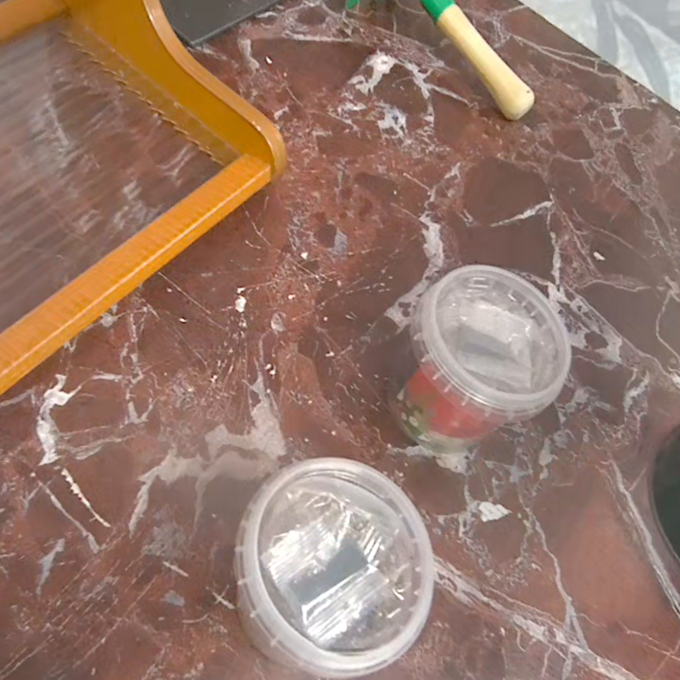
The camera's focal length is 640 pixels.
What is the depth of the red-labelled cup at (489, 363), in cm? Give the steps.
Physical size: about 6.5 cm
Opposite edges: (417, 347), (564, 380)
Size in the image = sqrt((564 - 417)^2 + (380 - 347)^2) = 151 px
Distance from the camera = focal length * physical size / size in the image = 640 * 6.5 / 151 = 27.5 cm
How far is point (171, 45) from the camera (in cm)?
35.9
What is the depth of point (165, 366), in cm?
31.4
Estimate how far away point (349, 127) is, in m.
0.426
